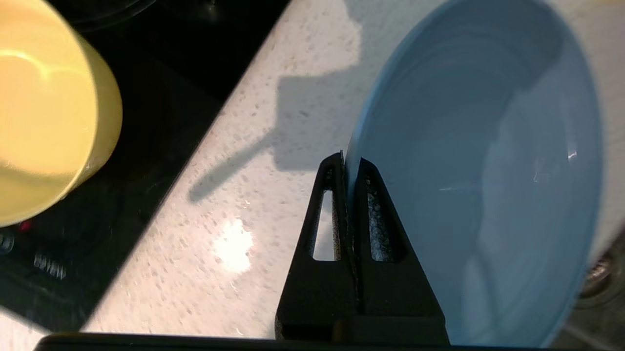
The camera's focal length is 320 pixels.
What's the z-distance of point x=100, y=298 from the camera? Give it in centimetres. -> 21.6 cm
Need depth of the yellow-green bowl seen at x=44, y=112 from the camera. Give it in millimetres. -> 185 mm
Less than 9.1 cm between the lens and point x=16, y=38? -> no
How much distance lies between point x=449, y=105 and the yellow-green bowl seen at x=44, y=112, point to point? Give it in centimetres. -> 23.2 cm
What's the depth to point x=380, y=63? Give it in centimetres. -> 21.9 cm
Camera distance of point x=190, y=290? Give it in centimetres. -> 22.1 cm
